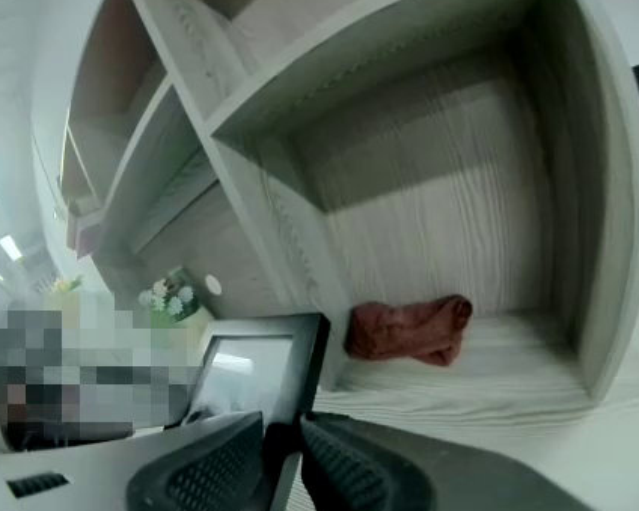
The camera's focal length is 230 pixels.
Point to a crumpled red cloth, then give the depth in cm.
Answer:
<409, 329>, 24cm
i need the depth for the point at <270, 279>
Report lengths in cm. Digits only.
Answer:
19
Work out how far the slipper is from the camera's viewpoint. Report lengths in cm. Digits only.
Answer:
Slipper not found
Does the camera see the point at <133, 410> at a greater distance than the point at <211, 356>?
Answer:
No
